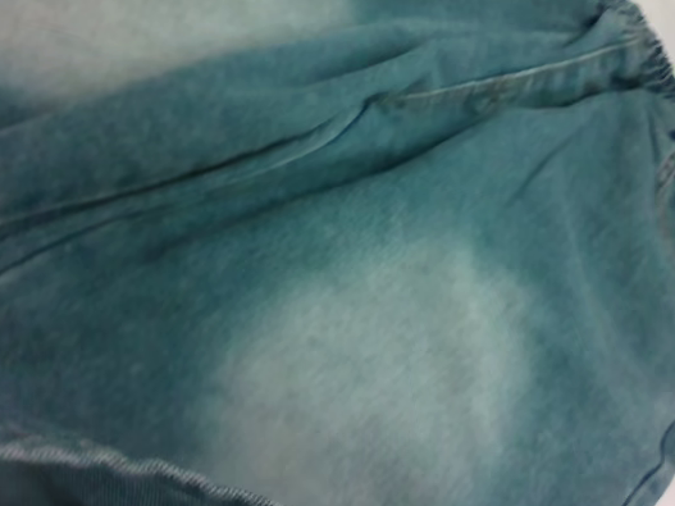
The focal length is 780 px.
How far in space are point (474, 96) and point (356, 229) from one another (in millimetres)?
99

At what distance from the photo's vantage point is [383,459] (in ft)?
0.833

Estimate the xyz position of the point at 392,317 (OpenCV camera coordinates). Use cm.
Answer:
(2.0, 2.3, 27.8)

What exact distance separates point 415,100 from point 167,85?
109mm

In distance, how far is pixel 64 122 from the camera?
0.693 feet

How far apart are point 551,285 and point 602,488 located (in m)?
0.083

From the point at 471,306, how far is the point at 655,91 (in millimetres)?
205

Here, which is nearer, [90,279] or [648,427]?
[90,279]

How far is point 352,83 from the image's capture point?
278mm

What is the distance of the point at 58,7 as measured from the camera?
0.254 meters

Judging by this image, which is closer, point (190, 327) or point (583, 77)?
point (190, 327)

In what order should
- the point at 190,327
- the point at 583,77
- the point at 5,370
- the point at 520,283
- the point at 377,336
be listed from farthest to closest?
the point at 583,77 > the point at 520,283 > the point at 377,336 > the point at 190,327 > the point at 5,370

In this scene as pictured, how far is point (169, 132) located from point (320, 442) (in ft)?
0.345

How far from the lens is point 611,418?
0.325 m

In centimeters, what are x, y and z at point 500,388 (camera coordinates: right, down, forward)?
(6.1, 5.1, 29.7)

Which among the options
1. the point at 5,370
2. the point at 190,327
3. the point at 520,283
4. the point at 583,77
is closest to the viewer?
the point at 5,370

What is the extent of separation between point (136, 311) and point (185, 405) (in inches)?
1.19

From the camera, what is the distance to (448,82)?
1.061ft

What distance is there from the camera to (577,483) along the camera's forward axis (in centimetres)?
30.2

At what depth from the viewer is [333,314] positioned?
0.263 metres

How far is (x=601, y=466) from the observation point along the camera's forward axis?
0.312 metres

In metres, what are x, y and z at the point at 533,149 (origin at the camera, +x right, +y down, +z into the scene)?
(0.087, -0.046, 0.351)
